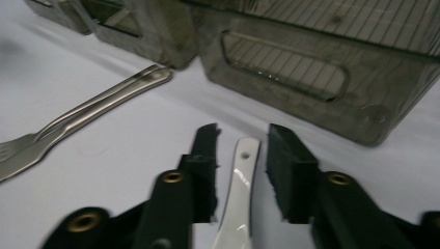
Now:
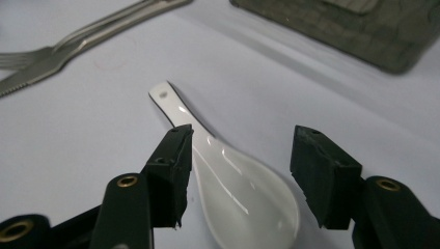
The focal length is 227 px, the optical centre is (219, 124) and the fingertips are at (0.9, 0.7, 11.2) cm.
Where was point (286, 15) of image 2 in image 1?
[260, 90]
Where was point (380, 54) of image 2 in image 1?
[352, 130]
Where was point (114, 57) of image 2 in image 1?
[97, 142]
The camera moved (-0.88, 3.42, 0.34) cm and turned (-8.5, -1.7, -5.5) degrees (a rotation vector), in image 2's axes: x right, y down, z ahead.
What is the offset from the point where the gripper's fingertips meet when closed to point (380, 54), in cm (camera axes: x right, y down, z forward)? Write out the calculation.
In image 1: (352, 130)
Lens distortion: small
With the camera's turn undone = (352, 130) rotated by (8.5, 1.7, 5.5) degrees = (362, 109)
Shift in y = 109 - 54 = 55 px
Pixels from centre = 109 - 124 = -15 px
Depth = (focal length * move down - pixels from centre * move ahead) / shift = (227 * 3.42 - (-15) * 0.34) / 55 = (776.34 - (-5.1)) / 55 = 781.44 / 55 = 14.2 cm
Right of the camera = (x - centre x) * depth / focal length = (380 - 219) * 14.2 / 227 = 10.1 cm
Down from the camera = (y - centre y) * depth / focal length = (54 - 124) * 14.2 / 227 = -4.4 cm
From the fingertips = (right, down, depth) - fingertips = (10.1, -4.4, 14.2) - (0.9, 0.7, 11.2) = (9.2, -5.1, 3.0) cm
Is that point where the fingertips would close? no
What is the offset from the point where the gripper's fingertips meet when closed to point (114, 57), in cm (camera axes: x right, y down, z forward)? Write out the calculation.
In image 1: (97, 142)
Lens distortion: small
With the camera's turn undone = (97, 142) rotated by (8.5, 1.7, 5.5) degrees = (106, 97)
Shift in y = 97 - 57 = 40 px
Pixels from centre = 97 - 124 = -27 px
Depth = (focal length * move down - pixels from centre * move ahead) / shift = (227 * 3.42 - (-27) * 0.34) / 40 = (776.34 - (-9.18)) / 40 = 785.52 / 40 = 19.6 cm
Right of the camera = (x - centre x) * depth / focal length = (114 - 219) * 19.6 / 227 = -9.1 cm
Down from the camera = (y - centre y) * depth / focal length = (57 - 124) * 19.6 / 227 = -5.8 cm
From the fingertips = (right, down, depth) - fingertips = (-9.1, -5.8, 19.6) - (0.9, 0.7, 11.2) = (-10.0, -6.5, 8.4) cm
Is that point where the fingertips would close? no
